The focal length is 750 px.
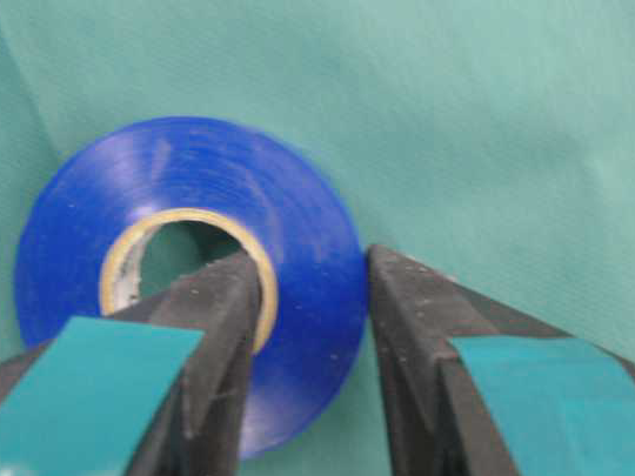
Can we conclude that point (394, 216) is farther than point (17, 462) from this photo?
Yes

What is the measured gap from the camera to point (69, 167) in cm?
15.7

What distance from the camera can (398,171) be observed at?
0.502ft

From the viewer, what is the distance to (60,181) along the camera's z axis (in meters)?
0.157

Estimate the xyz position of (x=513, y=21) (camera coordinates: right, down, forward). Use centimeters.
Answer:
(3.9, -4.3, 14.9)

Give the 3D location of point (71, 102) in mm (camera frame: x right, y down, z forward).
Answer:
(-51, -28, 153)

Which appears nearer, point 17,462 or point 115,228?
point 17,462

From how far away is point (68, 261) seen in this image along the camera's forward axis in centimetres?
15.8

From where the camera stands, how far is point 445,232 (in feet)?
0.506

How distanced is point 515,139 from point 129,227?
82 mm

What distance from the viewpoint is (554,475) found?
67 millimetres

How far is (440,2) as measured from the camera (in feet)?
0.488

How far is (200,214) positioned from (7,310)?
47mm

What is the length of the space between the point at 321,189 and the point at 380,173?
0.013m

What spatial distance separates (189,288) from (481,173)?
0.067m

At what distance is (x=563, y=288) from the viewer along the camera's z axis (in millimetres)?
155

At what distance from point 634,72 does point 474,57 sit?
3.2 centimetres

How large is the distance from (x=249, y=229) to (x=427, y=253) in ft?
0.122

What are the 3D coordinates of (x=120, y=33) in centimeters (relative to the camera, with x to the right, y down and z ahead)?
(-4.0, -4.2, 15.1)

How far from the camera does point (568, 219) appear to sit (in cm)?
15.4
